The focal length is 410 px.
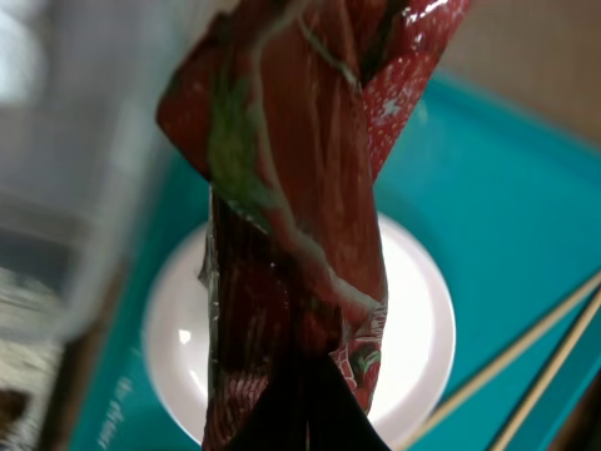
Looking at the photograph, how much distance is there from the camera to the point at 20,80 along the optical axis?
223 millimetres

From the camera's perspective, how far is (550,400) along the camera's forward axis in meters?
0.279

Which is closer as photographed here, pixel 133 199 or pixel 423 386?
pixel 133 199

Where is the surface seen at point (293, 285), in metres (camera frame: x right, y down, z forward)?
(-0.001, 0.013, 0.088)

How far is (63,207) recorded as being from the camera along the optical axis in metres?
0.241

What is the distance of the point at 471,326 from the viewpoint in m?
0.269

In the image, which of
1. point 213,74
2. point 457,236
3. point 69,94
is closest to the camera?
point 213,74

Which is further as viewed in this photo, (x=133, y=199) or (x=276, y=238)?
(x=133, y=199)

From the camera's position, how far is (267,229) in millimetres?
85

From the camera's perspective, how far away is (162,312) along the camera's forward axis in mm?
241

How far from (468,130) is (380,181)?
60mm

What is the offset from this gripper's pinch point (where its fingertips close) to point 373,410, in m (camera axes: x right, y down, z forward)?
(0.049, 0.092, 0.180)

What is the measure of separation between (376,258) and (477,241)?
0.612 ft

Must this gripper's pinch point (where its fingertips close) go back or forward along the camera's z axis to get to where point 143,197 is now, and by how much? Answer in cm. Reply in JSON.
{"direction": "forward", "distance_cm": 14.2}

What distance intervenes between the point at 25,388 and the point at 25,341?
34 millimetres

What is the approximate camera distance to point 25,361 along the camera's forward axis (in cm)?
26.2

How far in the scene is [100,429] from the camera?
0.278 meters

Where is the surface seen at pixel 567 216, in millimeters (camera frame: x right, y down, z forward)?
(170, -6, 252)

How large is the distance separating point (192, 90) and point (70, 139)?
0.188 meters

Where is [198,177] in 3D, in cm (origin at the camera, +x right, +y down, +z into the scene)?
(-6.0, -2.8, 24.0)

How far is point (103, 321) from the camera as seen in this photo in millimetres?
260

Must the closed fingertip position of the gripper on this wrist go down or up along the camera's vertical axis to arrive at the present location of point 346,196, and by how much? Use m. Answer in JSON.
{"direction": "up", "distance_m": 0.040}

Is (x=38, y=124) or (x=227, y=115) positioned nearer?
(x=227, y=115)

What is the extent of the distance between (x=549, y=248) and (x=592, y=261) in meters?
0.033

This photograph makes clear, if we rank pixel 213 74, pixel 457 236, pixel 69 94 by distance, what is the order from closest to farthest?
pixel 213 74, pixel 69 94, pixel 457 236

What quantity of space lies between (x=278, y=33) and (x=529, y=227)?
23.5 centimetres

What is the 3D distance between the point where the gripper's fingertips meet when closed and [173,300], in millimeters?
165
